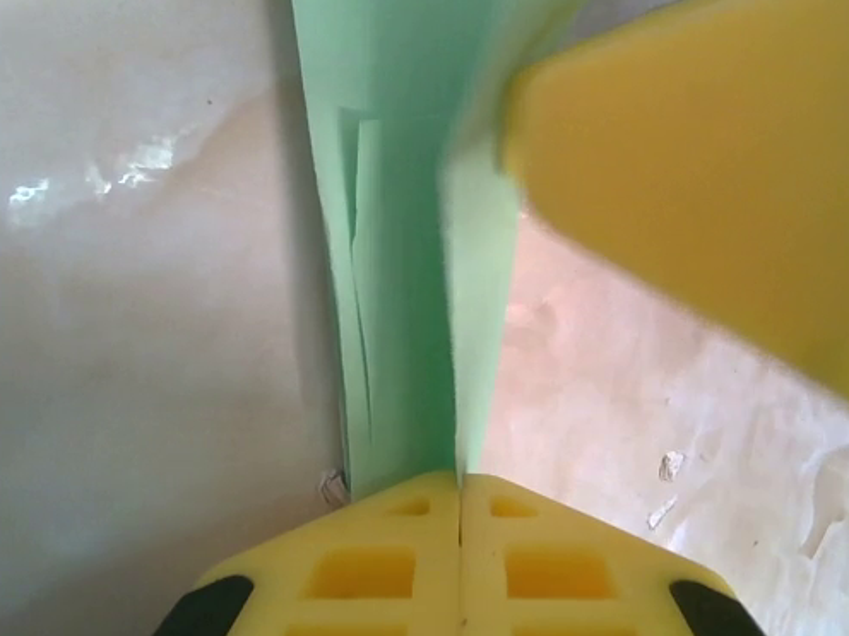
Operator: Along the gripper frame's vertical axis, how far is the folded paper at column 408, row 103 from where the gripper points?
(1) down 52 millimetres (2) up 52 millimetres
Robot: 2
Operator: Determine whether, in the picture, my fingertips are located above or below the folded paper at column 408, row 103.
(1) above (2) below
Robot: 2
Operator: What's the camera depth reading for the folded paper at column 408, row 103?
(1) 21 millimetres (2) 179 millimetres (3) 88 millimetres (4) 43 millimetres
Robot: 3
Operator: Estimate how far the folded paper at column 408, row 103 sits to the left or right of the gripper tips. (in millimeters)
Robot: left 7 millimetres
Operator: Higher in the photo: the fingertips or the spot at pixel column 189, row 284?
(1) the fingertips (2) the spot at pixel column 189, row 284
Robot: 2
